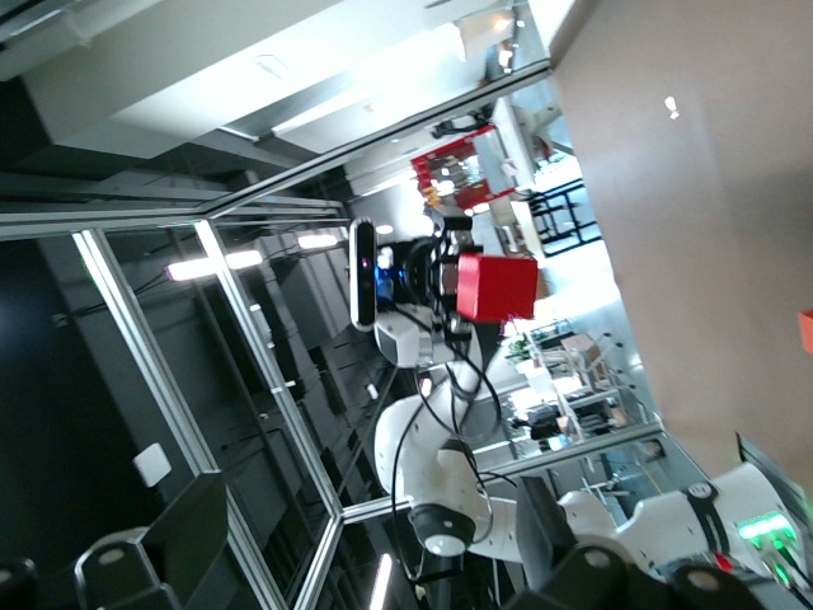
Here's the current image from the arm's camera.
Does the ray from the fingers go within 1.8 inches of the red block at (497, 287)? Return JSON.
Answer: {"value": false}
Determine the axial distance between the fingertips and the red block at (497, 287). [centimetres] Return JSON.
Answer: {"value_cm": 20.5}
